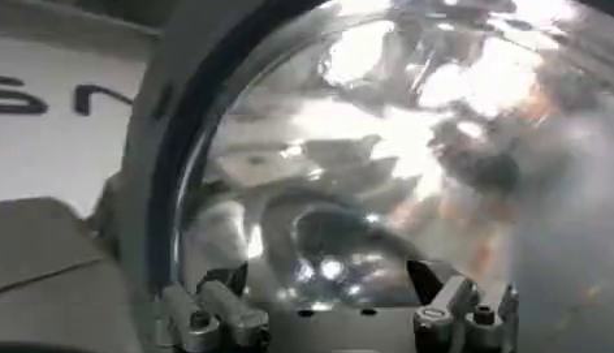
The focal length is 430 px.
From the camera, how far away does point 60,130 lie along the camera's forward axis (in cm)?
222.9

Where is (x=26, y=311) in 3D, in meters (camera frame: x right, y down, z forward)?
(-0.288, 0.139, 0.443)

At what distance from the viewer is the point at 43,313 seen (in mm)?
451

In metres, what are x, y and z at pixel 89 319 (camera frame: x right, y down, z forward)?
(-0.237, 0.156, 0.469)

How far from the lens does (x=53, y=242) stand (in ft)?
1.74

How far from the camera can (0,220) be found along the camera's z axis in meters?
0.52

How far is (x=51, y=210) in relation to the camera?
0.57m

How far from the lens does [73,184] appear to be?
195.4 centimetres

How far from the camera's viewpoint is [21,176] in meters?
1.84

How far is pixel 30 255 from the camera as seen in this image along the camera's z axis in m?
0.50

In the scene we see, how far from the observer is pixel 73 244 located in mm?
544
